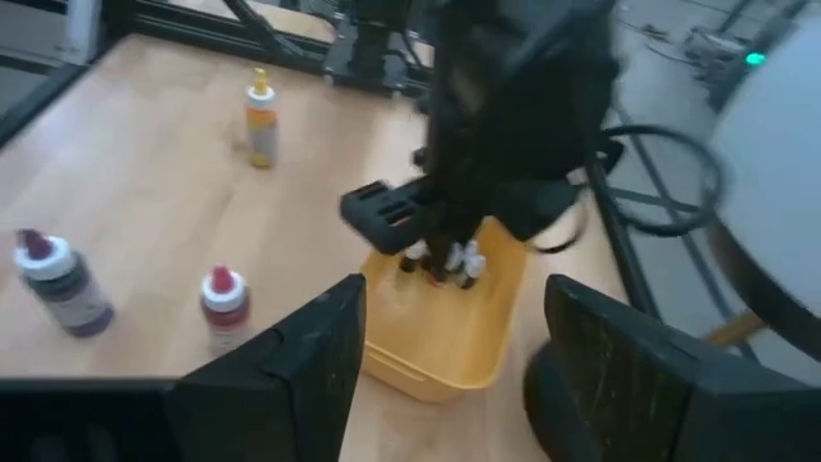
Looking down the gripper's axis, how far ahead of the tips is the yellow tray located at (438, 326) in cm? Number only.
25.9
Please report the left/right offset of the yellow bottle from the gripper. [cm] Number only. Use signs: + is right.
-17.1
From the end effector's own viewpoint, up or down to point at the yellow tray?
down
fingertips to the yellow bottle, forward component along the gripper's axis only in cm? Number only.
36.5
